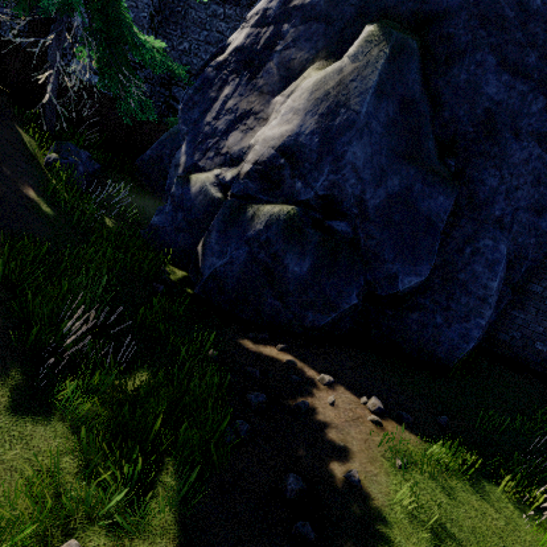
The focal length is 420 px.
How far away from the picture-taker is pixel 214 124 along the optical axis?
10528mm

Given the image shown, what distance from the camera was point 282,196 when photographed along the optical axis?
27.9ft

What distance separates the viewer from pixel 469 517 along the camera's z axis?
16.6ft

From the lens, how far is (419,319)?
8.91 meters

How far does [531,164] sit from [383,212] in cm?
381

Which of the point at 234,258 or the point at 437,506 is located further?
the point at 234,258

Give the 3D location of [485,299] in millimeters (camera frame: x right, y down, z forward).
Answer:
(4770, 587, 9119)

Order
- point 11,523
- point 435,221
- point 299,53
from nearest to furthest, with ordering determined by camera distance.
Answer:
point 11,523, point 435,221, point 299,53

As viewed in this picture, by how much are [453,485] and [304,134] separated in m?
6.71

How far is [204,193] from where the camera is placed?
9.73m

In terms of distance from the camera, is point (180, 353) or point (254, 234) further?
point (254, 234)

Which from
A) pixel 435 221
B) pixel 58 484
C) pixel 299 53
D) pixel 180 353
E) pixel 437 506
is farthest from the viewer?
pixel 299 53

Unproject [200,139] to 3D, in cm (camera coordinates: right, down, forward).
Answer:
(-170, -317, 1061)

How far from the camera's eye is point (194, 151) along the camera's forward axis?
34.6 ft

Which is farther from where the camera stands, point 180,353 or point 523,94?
point 523,94

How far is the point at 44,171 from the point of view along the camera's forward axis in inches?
377

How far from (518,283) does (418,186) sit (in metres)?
4.04

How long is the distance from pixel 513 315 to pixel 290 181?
6889 millimetres

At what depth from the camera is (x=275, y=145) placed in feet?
28.9

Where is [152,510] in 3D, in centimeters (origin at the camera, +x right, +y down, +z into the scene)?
(-120, 239, 416)

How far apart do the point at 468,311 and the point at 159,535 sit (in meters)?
7.66

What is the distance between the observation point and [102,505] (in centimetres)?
398

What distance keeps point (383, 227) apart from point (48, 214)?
20.4 ft
